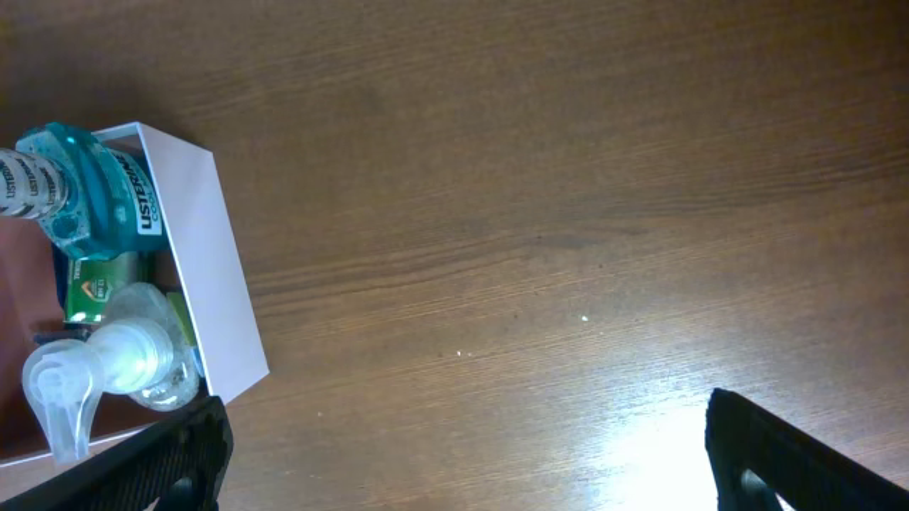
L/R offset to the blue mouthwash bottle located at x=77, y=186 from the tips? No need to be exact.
0.20 m to the left.
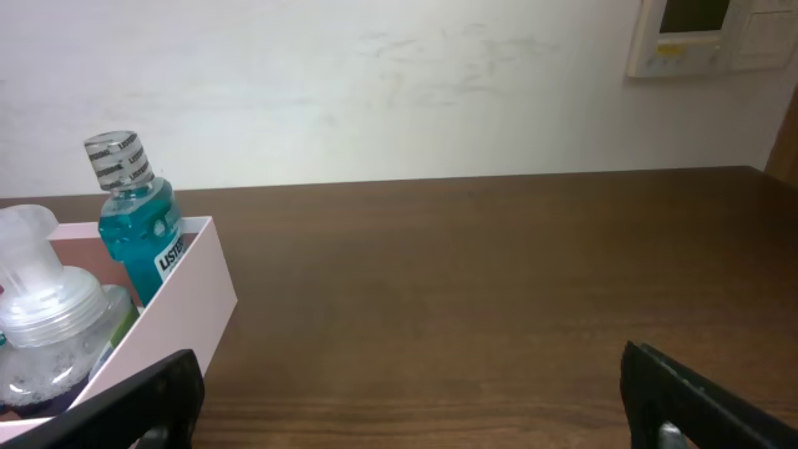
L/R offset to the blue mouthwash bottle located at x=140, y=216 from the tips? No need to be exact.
0.17 m to the left.
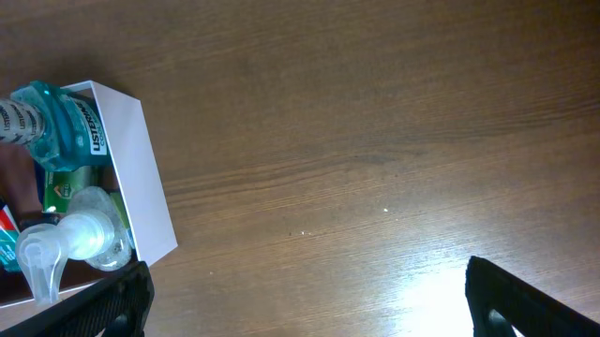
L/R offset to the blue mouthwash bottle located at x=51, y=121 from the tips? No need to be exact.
0.20 m to the left.
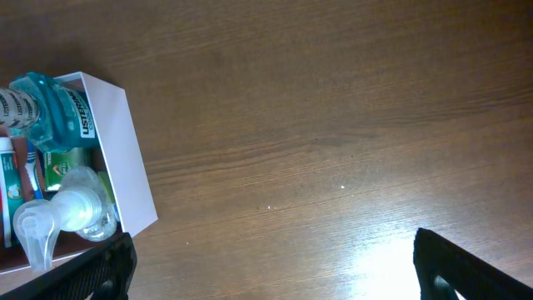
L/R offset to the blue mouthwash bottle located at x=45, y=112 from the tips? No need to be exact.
0.20 m to the left.
